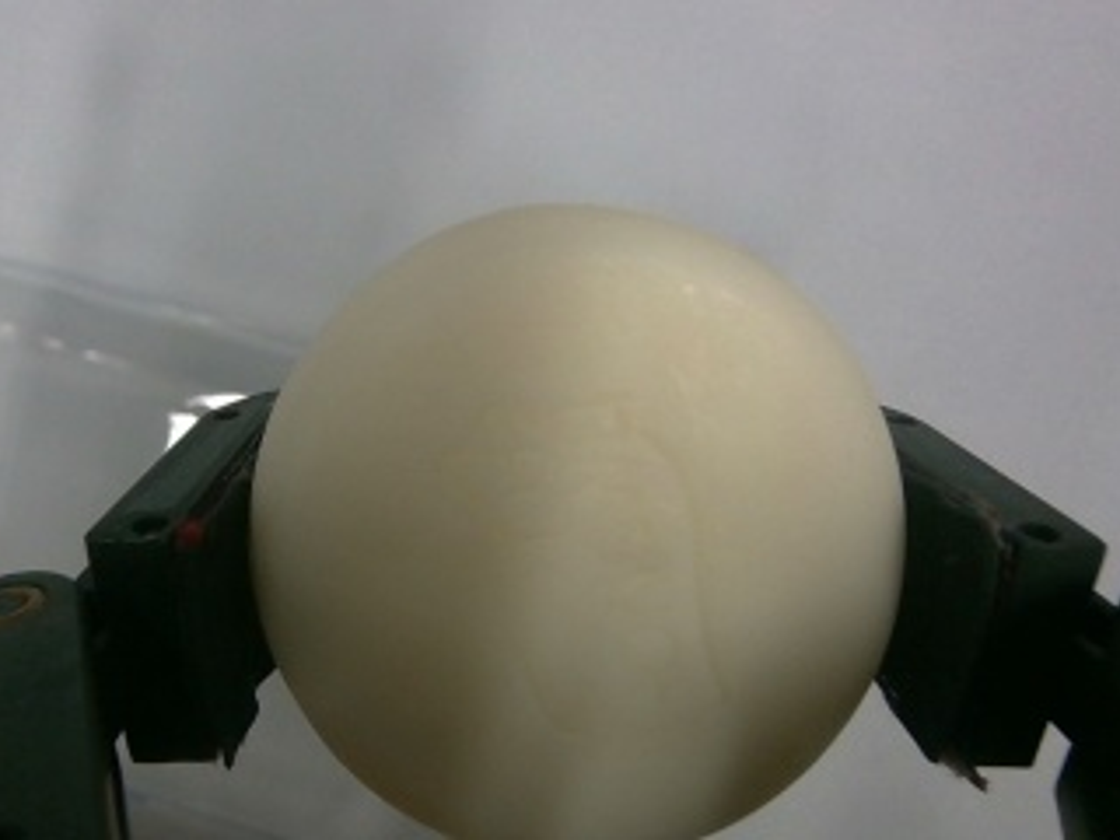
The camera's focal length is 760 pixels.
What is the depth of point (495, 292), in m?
0.069
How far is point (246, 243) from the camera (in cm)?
14.1
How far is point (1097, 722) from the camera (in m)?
0.064
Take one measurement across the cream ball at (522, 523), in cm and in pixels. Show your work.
True span ~ 6.5 cm
Edge pixels: (253, 523), (901, 523)
Span in pixels = 901 - 253 = 648 px
